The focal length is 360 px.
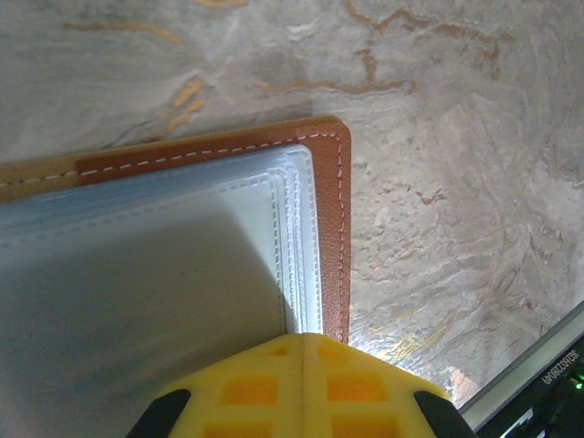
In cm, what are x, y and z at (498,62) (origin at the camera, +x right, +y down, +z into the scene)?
(6.6, -5.1, 11.5)

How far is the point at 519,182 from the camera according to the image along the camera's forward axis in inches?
5.87

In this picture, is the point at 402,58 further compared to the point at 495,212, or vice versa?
the point at 495,212

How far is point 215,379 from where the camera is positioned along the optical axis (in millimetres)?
67

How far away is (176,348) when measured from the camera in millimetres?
82

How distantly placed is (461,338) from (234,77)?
0.162m

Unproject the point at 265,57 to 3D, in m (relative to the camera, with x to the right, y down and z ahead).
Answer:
(-0.007, -0.035, 0.076)

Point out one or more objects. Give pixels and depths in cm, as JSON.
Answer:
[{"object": "holder", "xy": [338, 219], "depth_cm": 9.9}]

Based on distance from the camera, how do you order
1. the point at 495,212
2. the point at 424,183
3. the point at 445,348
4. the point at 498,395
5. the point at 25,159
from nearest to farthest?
the point at 25,159
the point at 424,183
the point at 495,212
the point at 445,348
the point at 498,395

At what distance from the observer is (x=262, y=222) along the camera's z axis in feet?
0.276

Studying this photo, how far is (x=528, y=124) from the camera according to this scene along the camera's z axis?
137 millimetres

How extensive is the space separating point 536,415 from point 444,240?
0.224 metres

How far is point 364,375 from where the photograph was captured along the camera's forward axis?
0.070 m

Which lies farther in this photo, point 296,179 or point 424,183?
point 424,183

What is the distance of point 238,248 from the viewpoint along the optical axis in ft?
0.272

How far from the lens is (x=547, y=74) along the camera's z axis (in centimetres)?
13.1

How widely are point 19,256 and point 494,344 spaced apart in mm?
219
